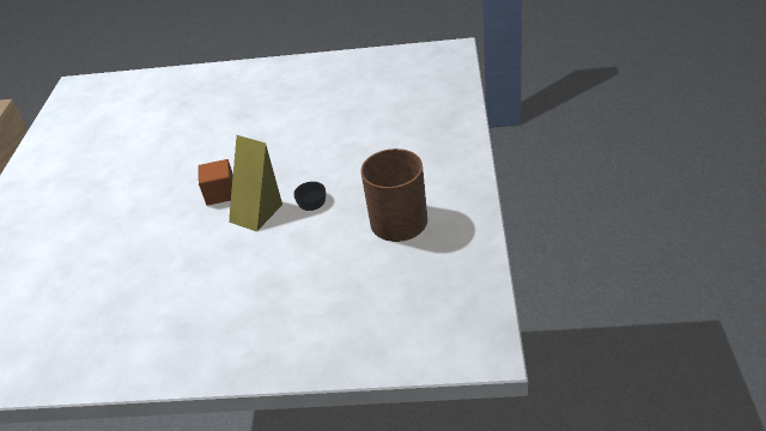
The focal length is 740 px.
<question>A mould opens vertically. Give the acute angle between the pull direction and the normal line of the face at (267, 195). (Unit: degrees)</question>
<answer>90</answer>
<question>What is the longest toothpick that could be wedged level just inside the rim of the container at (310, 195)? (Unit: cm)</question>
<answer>4.0</answer>
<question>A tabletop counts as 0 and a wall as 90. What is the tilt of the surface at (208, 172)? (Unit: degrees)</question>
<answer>0</answer>
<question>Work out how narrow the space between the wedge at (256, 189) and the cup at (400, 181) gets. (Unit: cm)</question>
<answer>13.5</answer>
